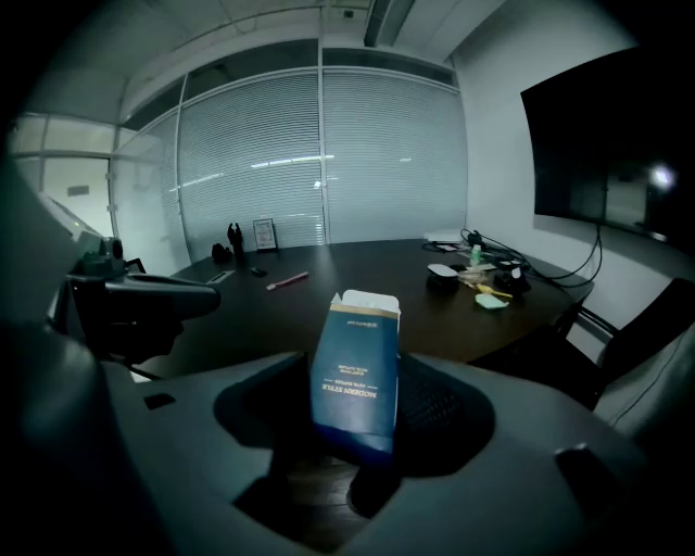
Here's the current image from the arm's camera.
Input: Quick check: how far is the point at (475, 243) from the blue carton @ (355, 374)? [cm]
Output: About 123.9 cm.
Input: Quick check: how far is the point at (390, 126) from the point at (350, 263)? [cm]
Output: About 117.6 cm.
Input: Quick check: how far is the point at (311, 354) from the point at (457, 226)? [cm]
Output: About 162.4 cm.
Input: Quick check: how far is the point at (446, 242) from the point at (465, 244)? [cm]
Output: About 13.7 cm.
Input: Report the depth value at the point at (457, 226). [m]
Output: The depth is 1.339 m.
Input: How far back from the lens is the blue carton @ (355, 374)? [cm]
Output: Roughly 8.5 cm.
